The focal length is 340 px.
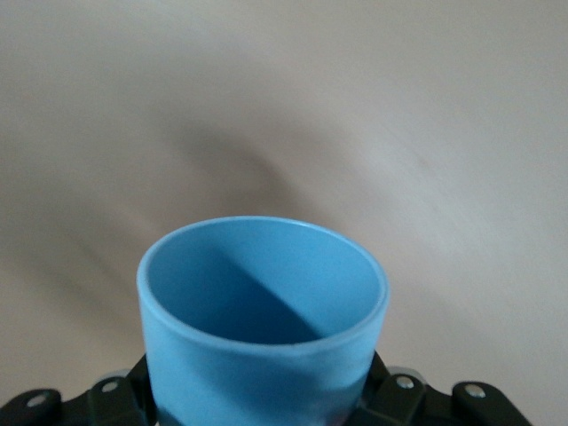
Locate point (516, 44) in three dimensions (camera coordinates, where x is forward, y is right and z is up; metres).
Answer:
(0.229, 0.155, 0.114)

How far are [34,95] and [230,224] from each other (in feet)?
0.827

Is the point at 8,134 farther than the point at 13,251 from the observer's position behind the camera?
No

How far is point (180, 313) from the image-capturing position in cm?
13.8

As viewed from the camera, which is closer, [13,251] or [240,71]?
[240,71]

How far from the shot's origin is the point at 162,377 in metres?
0.098

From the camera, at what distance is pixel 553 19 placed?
0.224 meters

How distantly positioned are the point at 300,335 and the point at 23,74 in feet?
0.996

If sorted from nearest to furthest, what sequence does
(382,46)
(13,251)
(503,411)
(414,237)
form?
1. (503,411)
2. (382,46)
3. (414,237)
4. (13,251)

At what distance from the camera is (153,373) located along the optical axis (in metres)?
0.104

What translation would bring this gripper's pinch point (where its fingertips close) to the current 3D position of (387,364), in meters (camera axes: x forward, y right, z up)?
(0.122, 0.095, -0.066)

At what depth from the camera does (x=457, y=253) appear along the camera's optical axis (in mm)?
261

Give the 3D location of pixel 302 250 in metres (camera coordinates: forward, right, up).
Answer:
(0.146, 0.007, -0.015)

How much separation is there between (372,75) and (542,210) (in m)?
0.158

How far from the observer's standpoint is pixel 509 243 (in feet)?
0.834

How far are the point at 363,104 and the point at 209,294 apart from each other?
6.97 inches

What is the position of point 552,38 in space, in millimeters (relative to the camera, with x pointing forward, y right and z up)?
(226, 176, 116)

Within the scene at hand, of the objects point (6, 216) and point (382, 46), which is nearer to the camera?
point (382, 46)

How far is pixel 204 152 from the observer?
0.271m

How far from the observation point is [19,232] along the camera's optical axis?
30.7 centimetres

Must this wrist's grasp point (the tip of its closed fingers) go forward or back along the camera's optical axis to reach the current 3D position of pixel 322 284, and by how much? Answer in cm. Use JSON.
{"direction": "back", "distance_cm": 2.0}

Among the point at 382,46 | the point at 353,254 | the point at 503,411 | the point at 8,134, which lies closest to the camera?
the point at 503,411

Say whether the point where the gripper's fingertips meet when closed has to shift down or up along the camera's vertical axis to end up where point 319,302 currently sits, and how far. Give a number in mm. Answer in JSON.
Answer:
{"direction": "up", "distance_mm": 22}

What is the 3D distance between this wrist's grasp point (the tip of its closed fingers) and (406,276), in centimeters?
14.9

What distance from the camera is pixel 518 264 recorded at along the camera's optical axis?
0.841 feet

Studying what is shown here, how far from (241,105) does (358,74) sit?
0.290ft

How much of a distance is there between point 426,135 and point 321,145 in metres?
0.076
